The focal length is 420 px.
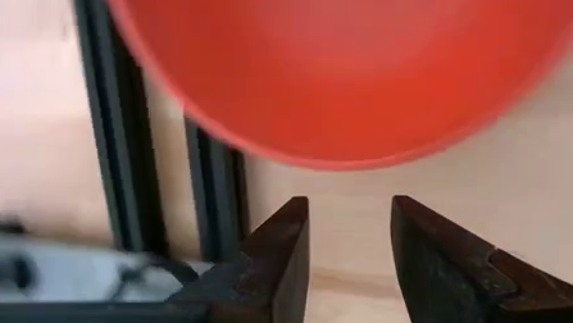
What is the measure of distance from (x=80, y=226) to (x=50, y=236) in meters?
0.029

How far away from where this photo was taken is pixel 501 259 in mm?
68

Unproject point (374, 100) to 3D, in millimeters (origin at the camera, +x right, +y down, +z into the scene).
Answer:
(35, -24, 161)

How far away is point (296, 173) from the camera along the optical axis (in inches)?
8.22

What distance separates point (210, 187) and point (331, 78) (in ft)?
0.267

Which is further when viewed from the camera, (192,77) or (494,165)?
(494,165)

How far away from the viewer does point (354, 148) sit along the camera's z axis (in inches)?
5.28

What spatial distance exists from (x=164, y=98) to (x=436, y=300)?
0.599 ft

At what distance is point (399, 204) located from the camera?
99 mm

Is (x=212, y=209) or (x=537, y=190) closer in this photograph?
(x=537, y=190)

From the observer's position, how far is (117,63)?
20.6 centimetres

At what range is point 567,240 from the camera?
0.568ft

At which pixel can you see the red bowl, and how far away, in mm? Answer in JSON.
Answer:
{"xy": [358, 30], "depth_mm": 177}

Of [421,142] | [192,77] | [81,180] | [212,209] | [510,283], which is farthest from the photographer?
[81,180]

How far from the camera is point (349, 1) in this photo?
177 millimetres

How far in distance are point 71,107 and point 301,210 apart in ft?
0.607

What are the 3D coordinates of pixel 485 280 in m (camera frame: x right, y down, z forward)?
(0.030, 0.018, 0.062)

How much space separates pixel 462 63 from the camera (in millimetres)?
146
